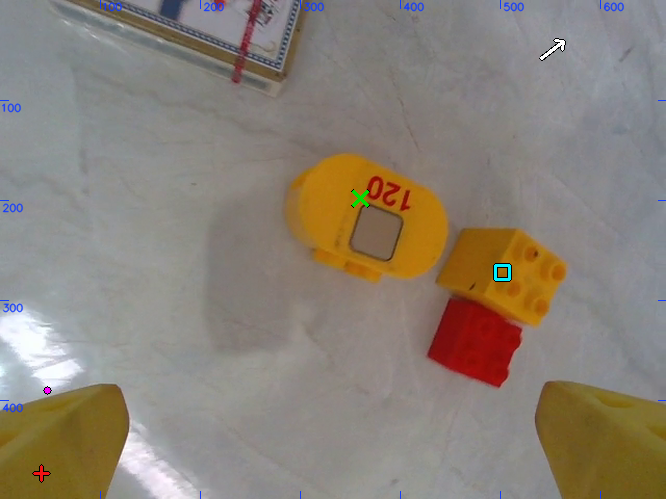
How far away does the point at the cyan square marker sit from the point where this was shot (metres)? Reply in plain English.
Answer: Along the camera's viewing axis, the point at the cyan square marker is 0.167 m out.
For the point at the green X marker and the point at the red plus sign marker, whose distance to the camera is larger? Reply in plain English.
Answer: Of the point at the green X marker and the point at the red plus sign marker, the more remote from the camera is the point at the green X marker.
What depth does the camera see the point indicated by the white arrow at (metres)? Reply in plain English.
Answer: The depth at the point indicated by the white arrow is 0.214 m.
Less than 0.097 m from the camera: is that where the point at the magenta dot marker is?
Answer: Nope
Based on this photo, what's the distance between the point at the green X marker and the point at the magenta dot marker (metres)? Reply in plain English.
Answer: Going straight from the point at the green X marker to the point at the magenta dot marker covers 0.141 m.
